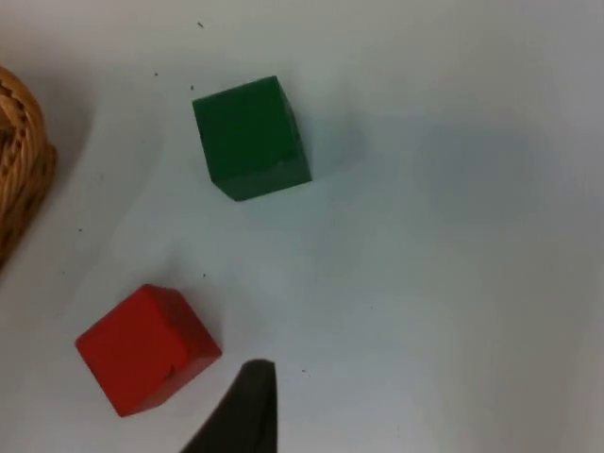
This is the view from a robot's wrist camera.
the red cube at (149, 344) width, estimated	6.5 cm.
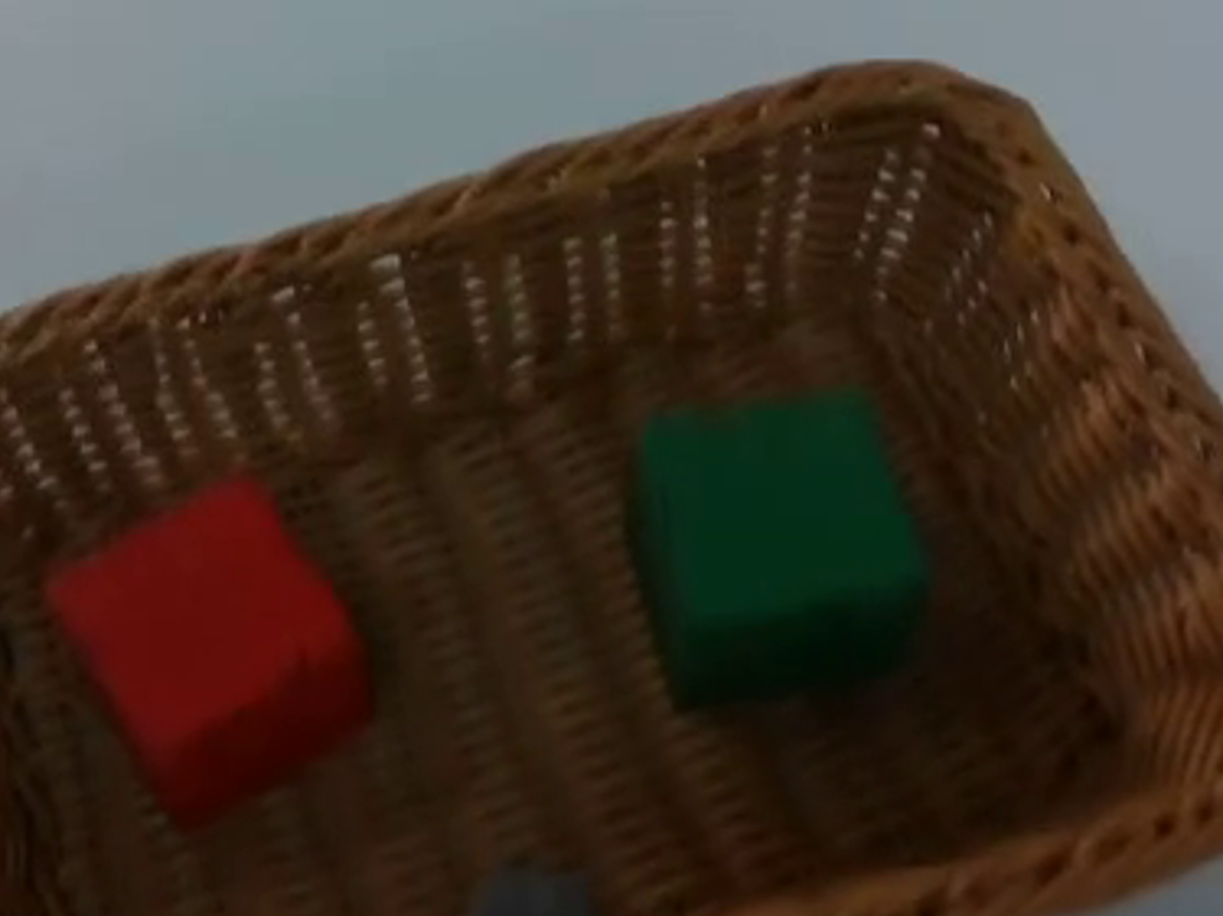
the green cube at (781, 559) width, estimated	5.8 cm.
